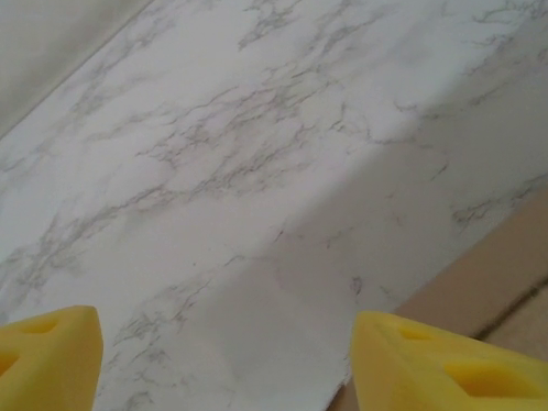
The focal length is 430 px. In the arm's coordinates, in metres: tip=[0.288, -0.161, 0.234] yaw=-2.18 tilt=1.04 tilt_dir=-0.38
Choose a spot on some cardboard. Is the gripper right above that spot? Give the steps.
Cardboard: at (504, 295)
Spot straight below the gripper: (353, 389)
Offset right in the image ≈ 0.098 m
Offset up in the image ≈ 0.051 m
Image right, in the arm's axes = (cos(yaw), sin(yaw)) = (cos(-2.18), sin(-2.18)) = (-0.572, -0.820)
Image up, in the arm's axes = (-sin(yaw), cos(yaw)) = (0.820, -0.572)
Move = offset right * image right + offset up * image up = 0.098 * (-0.572, -0.820) + 0.051 * (0.820, -0.572) = (-0.014, -0.110) m
New position = tip + move = (0.288, -0.161) + (-0.014, -0.110) = (0.274, -0.271) m
Length of the move = sqrt((-0.014)^2 + (-0.110)^2) = 0.111 m
Lined up (within 0.02 m)? 0.111 >= 0.02, so no
